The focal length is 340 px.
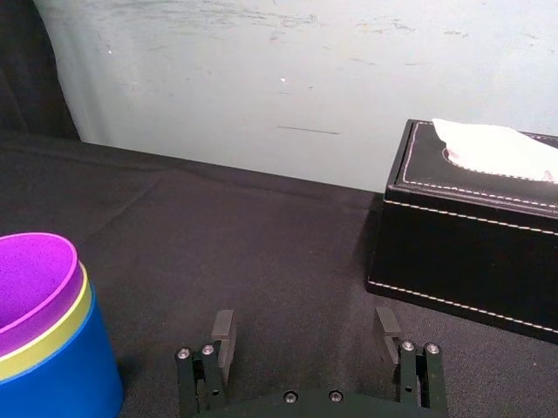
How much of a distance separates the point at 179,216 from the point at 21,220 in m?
0.162

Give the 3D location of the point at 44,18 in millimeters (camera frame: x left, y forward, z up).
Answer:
(515, 737, 425)

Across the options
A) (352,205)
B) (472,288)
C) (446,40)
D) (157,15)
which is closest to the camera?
(472,288)

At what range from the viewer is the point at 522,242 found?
19.5 cm

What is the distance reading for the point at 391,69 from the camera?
1.755 ft

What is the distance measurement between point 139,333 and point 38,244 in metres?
0.103

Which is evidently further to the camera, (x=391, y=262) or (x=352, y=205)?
(x=352, y=205)

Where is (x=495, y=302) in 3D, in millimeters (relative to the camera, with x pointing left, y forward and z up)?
(-141, 225, -58)

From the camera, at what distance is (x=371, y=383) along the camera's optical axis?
0.207 m

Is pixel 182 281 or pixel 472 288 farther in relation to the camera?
pixel 182 281

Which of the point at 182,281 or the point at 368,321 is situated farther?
the point at 182,281

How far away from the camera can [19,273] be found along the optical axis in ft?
0.554

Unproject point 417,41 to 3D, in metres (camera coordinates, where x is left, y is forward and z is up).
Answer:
(-0.198, 0.502, 0.256)

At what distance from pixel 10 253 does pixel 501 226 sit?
0.847 feet

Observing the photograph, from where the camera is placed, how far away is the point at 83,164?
1.483 feet

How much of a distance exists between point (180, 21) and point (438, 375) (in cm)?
69.1

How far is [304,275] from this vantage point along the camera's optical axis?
281 mm

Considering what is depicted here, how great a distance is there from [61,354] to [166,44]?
666mm

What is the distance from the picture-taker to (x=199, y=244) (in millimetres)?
315

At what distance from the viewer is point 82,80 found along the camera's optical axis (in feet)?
2.602

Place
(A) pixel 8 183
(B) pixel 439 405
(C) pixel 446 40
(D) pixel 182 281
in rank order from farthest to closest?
(C) pixel 446 40
(A) pixel 8 183
(D) pixel 182 281
(B) pixel 439 405

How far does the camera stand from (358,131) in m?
0.611

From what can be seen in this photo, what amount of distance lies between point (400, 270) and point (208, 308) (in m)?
0.142
